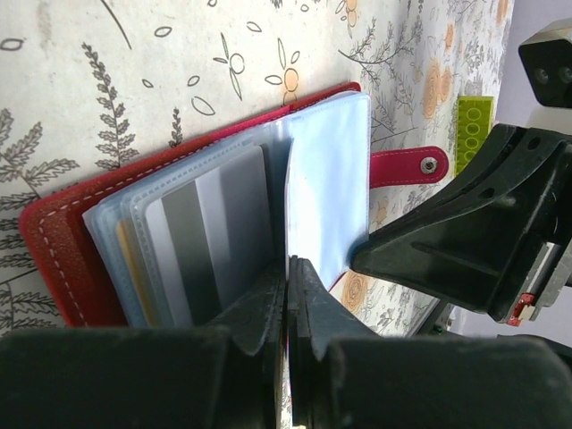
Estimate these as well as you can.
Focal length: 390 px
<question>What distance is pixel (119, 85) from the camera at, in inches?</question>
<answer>3.8</answer>
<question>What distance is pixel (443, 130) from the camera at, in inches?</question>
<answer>14.0</answer>
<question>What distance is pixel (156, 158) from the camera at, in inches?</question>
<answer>4.2</answer>
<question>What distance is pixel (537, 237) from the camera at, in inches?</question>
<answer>7.4</answer>
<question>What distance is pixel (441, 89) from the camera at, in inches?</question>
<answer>12.9</answer>
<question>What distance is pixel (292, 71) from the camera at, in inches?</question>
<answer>6.0</answer>
